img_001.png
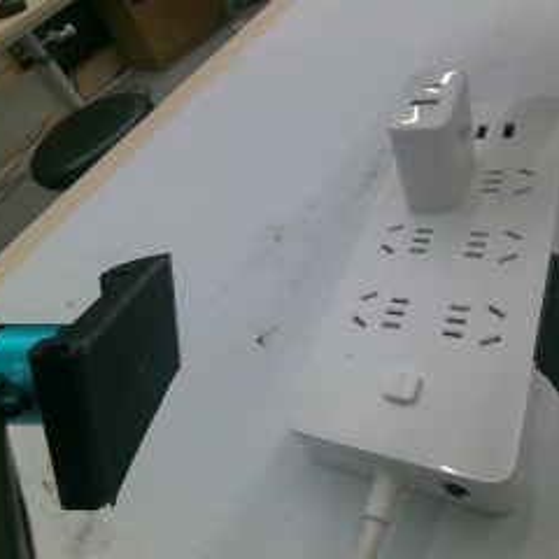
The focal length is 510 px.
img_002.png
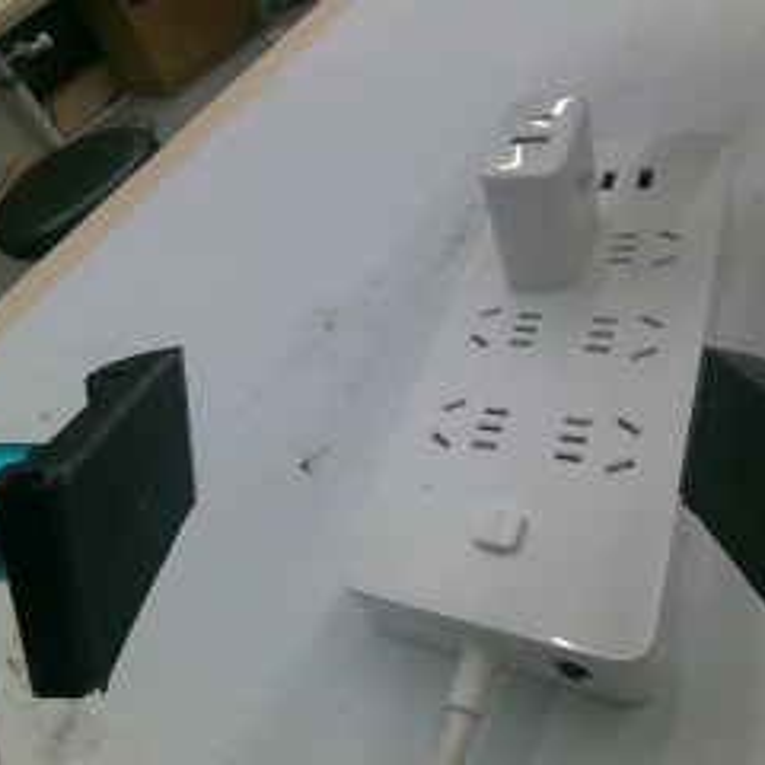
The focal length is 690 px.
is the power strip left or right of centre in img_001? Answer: right
